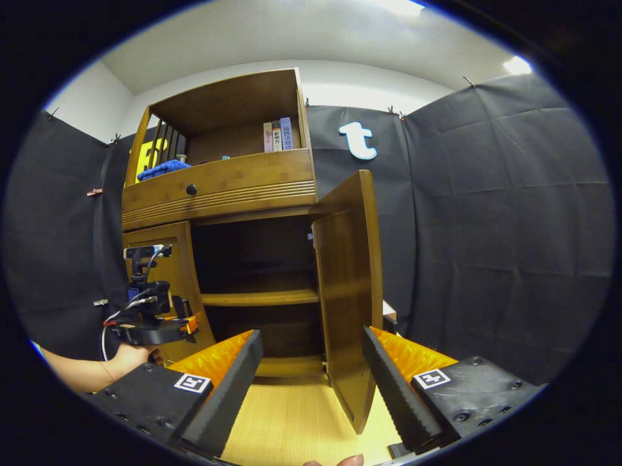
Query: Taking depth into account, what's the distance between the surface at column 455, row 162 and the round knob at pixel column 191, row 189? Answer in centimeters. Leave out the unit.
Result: 109.7
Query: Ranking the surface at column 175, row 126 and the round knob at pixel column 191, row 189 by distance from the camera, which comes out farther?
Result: surface at column 175, row 126
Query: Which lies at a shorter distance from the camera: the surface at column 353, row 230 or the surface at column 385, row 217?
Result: surface at column 353, row 230
